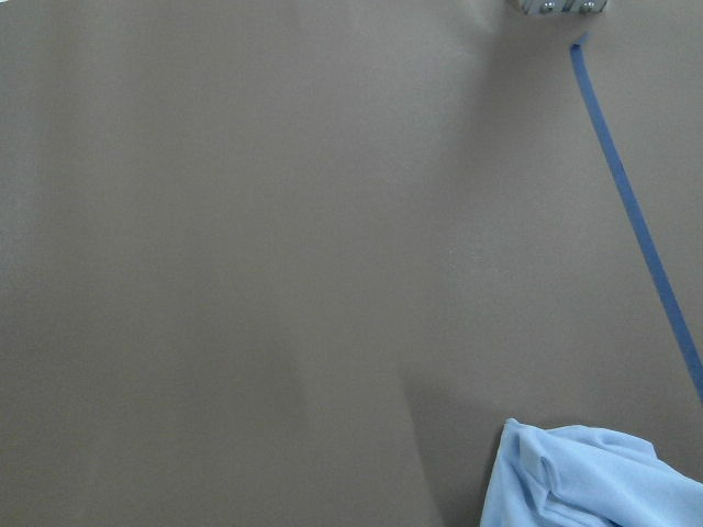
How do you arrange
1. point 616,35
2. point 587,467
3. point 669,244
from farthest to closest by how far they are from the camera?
point 616,35, point 669,244, point 587,467

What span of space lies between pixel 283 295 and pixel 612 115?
262mm

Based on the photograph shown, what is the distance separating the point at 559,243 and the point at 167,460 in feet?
0.83

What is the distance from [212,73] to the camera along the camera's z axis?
335 millimetres

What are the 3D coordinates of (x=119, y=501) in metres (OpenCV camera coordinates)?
(-0.110, 0.111, 0.240)

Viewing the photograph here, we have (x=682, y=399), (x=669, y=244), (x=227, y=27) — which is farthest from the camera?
(x=227, y=27)

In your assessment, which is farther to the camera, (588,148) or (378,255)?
(588,148)

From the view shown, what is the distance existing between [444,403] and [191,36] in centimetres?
28.7

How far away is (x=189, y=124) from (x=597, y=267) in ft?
0.88

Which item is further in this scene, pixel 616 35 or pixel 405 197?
pixel 616 35

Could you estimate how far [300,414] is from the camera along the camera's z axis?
0.862 feet

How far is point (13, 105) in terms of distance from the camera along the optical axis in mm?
311

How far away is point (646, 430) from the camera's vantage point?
279 mm

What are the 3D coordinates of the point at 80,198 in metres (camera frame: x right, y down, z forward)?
(-0.156, -0.039, 0.294)

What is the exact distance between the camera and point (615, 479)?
235mm

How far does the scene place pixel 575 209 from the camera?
326 mm

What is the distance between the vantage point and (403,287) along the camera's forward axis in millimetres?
294

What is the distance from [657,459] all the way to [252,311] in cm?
22.4

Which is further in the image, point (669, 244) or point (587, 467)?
point (669, 244)

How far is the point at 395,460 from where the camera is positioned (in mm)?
260

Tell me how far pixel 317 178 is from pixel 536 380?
0.568ft

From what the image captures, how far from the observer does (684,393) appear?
28.9 cm

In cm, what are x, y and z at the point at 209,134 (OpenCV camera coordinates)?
(-8.9, -8.2, 31.8)
